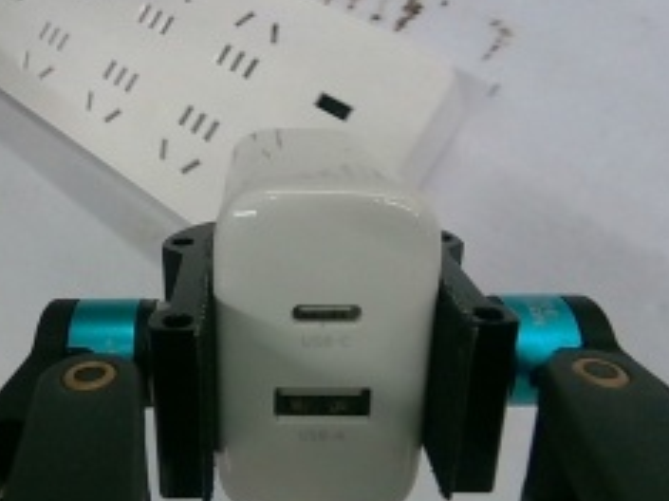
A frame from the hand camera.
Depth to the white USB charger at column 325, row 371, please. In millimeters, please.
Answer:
~88mm
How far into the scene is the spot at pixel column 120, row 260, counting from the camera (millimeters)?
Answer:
~243mm
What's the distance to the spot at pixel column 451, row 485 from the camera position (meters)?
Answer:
~0.088m
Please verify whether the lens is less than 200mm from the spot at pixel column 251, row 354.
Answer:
yes
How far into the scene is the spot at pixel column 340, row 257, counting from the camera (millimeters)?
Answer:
~83mm
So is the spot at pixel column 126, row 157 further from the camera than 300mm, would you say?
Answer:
no
